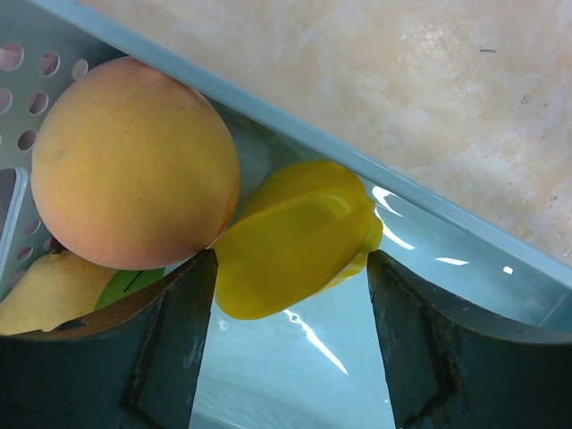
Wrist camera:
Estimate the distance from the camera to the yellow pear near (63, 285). Around 0.148 m
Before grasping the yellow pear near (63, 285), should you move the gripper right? No
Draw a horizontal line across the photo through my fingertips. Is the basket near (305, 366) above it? No
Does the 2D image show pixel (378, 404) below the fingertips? Yes
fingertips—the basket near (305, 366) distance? Around 0.102 m
